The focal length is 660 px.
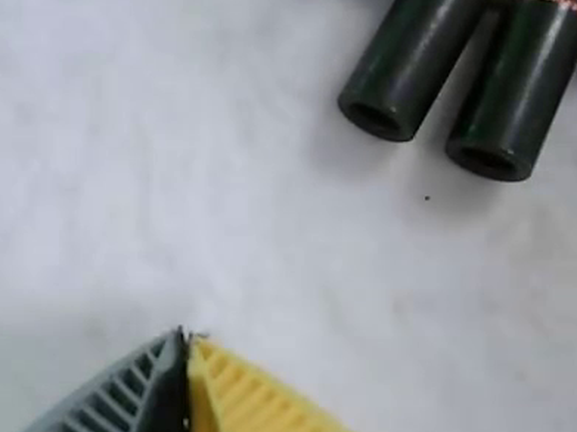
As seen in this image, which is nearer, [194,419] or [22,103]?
[194,419]

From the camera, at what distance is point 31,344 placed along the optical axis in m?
0.136

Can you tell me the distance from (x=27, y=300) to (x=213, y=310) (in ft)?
0.131

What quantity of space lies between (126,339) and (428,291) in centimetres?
6.4

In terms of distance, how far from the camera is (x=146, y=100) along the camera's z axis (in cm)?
14.8

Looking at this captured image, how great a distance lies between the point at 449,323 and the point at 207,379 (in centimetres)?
5.5

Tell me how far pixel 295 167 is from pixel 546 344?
63 mm

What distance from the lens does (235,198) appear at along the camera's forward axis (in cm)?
14.4

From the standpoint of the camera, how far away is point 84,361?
136 millimetres

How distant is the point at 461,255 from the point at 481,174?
1.8 cm

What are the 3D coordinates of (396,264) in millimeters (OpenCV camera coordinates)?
(23, 10, 143)

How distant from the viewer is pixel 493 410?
5.43 inches

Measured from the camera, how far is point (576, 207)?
14.7 centimetres

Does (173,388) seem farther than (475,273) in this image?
No

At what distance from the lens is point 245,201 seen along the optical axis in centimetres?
14.4

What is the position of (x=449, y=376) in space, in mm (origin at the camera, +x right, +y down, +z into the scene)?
(32, 33, 139)

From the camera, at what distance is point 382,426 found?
5.36 inches

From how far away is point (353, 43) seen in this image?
153 millimetres

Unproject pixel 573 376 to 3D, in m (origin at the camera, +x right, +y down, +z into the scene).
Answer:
(0.057, 0.032, 0.140)
